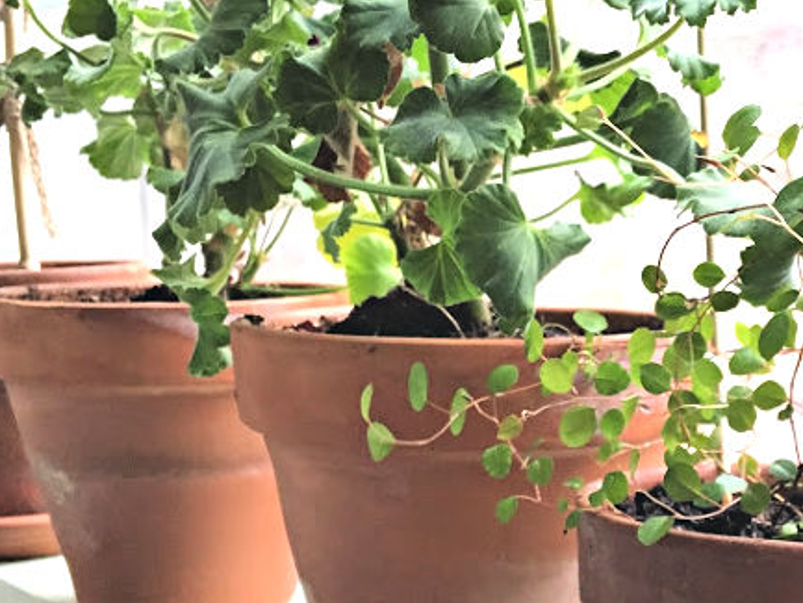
The longest visible dimension of the green leaf at (217, 149) is 5.8 cm.
Of the terracotta pot at (143, 459) and the green leaf at (217, 149), the camera is farther from the terracotta pot.
